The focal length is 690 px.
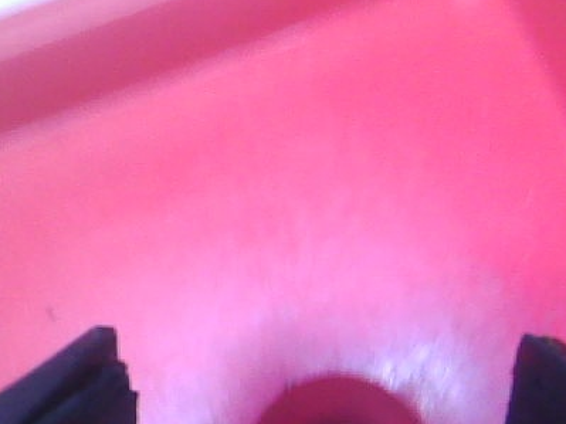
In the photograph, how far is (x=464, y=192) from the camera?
223mm

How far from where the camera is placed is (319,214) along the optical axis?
8.83 inches

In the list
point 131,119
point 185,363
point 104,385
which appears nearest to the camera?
point 104,385

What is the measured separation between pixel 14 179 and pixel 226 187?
68 millimetres

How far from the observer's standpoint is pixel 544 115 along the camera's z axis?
227 millimetres

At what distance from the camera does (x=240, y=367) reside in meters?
0.213

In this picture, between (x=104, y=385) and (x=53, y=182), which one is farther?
(x=53, y=182)

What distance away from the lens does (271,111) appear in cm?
23.4

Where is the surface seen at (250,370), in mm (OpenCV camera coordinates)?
(-10, 49, 213)

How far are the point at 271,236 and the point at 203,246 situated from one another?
0.022m

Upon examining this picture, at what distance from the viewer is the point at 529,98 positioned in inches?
9.00

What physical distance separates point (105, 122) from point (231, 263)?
0.063 m

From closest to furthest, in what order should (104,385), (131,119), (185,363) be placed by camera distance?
(104,385)
(185,363)
(131,119)

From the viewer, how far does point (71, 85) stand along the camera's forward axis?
0.741ft

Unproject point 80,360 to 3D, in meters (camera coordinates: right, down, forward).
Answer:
(-0.027, 0.020, 0.095)

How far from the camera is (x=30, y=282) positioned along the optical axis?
224 mm

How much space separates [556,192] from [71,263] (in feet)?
0.514

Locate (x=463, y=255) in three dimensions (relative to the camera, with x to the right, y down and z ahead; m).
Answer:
(0.057, 0.014, 0.218)

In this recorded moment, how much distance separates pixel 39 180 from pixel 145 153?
3.5cm

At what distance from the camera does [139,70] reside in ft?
0.753

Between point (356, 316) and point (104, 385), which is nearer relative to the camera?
point (104, 385)

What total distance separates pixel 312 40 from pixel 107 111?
2.87 inches

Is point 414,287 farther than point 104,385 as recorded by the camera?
Yes
